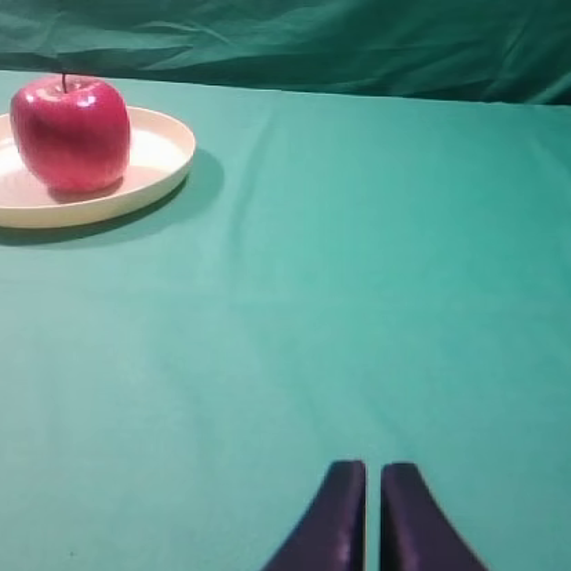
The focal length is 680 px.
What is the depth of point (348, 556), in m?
0.086
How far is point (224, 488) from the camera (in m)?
0.287
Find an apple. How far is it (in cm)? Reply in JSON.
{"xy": [71, 124], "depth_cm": 44.1}
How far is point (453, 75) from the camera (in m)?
0.698
